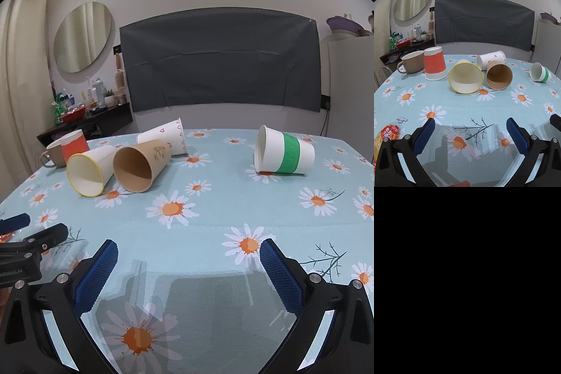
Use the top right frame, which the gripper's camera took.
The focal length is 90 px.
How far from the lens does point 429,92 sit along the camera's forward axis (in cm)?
20.9

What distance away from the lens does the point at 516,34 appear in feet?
2.412

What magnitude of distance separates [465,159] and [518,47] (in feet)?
3.824

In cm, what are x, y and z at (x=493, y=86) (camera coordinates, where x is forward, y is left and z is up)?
(23.3, -7.0, 2.0)

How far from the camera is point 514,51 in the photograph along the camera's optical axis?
888mm

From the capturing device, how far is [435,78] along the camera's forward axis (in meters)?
0.250

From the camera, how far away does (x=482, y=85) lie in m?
0.238

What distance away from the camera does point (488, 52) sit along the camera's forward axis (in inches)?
36.19

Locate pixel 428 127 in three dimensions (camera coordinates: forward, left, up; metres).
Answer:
(0.094, 0.047, -0.041)

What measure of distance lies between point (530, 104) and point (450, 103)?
0.642 ft

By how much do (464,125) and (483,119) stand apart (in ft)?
0.119

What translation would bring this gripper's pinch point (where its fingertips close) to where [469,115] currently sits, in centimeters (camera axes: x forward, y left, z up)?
(3.3, 0.1, -0.6)

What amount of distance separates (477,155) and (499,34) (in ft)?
3.410

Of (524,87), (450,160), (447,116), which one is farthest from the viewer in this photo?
(524,87)

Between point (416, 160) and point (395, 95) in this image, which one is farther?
point (395, 95)

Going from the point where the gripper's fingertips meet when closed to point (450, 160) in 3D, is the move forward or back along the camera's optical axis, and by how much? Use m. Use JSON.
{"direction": "back", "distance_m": 0.031}

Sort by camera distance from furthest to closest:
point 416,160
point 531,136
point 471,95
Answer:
point 471,95, point 531,136, point 416,160

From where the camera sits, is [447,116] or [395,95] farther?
[395,95]

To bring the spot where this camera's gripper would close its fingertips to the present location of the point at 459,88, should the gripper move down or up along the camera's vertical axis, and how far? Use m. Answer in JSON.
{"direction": "up", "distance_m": 0.046}

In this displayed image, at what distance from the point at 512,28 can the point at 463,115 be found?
41.95 inches

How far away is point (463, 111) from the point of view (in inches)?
6.72

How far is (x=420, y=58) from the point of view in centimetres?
27.1

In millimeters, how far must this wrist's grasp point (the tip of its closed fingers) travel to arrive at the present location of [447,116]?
51

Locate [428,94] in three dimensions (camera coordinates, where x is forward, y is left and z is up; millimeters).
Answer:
(204, 97, -3)

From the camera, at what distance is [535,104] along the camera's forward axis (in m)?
0.183

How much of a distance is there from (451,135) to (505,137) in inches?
3.59

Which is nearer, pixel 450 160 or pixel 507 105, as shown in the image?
pixel 450 160
